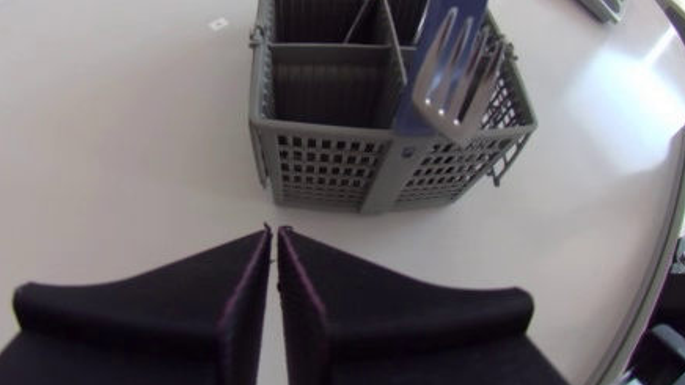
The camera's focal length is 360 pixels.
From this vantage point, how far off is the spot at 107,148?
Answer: The spot at 107,148 sits about 0.261 m away.
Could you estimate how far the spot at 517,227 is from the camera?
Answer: The camera is 0.277 m from the spot at 517,227.
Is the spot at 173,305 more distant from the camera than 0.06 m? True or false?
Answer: False.
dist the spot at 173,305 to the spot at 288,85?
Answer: I'd say 0.204 m.
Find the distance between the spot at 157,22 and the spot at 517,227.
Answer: About 0.416 m apart.
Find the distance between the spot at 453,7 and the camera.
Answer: Depth: 0.121 m.
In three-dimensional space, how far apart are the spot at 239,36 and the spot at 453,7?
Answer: 0.265 m
